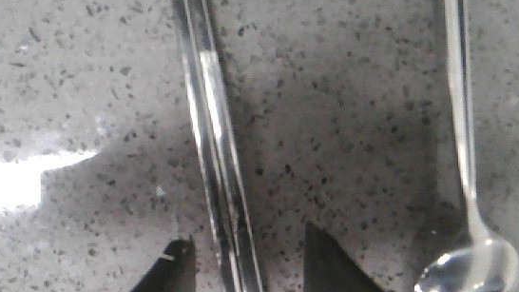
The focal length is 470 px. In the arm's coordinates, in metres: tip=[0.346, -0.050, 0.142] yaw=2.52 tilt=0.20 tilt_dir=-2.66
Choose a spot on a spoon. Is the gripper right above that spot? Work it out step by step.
Spoon: pixel (466, 288)
Going straight down, the gripper lands at: (246, 232)
Offset right in the image ~ 0.073 m
Offset up in the image ~ -0.024 m
Image right, in the arm's axes = (cos(yaw), sin(yaw)) = (cos(2.52), sin(2.52)) = (-0.813, 0.582)
Image up, in the arm's axes = (-sin(yaw), cos(yaw)) = (-0.582, -0.813)
Move = offset right * image right + offset up * image up = 0.073 * (-0.813, 0.582) + (-0.024) * (-0.582, -0.813) = (-0.045, 0.062) m
Goal = tip + move = (0.346, -0.050) + (-0.045, 0.062) = (0.301, 0.012) m
Distance to move = sqrt((-0.045)**2 + 0.062**2) = 0.077 m
Lined up (within 0.02 m)? 0.077 >= 0.02, so no
